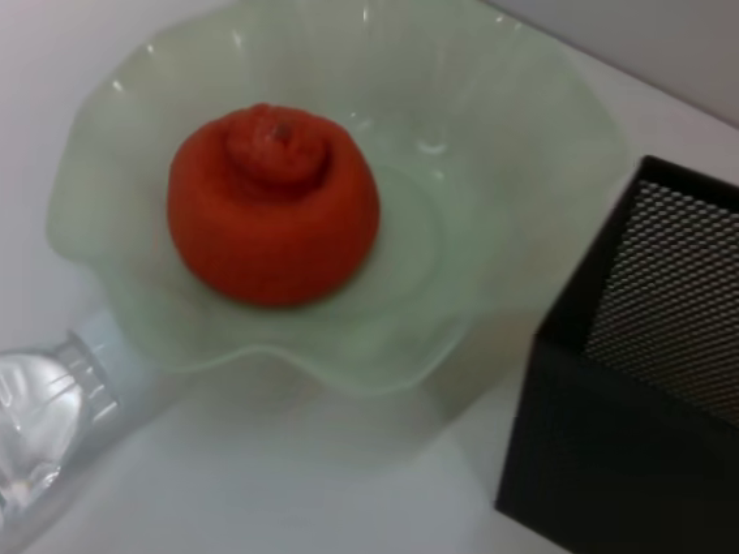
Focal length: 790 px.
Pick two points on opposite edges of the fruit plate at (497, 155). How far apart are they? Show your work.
Real size ≈ 22.1 cm
Edges: (52, 196), (608, 196)
Size in the image = 608 − 52 = 556 px
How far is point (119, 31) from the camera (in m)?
0.46
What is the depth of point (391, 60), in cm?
37.2
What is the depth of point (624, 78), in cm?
40.1
